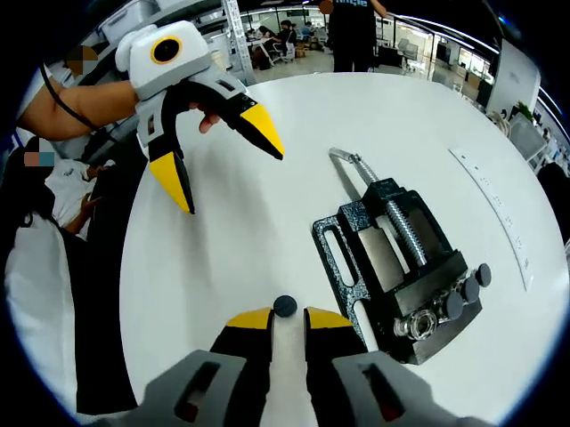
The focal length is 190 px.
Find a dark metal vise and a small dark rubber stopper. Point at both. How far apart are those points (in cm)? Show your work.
Dark metal vise: at (392, 259), depth ≈ 13.4 cm
Small dark rubber stopper: at (283, 306), depth ≈ 13.7 cm
Offset across the image ≈ 9.5 cm
Depth offset = 13.7 - 13.4 = 0.3 cm
Straight-line distance = √(offset across the image² + depth offset²) = √(9.5² + 0.3²) = 9.5 cm
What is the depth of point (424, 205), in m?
0.174
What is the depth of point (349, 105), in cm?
31.5
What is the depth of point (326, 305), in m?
0.146
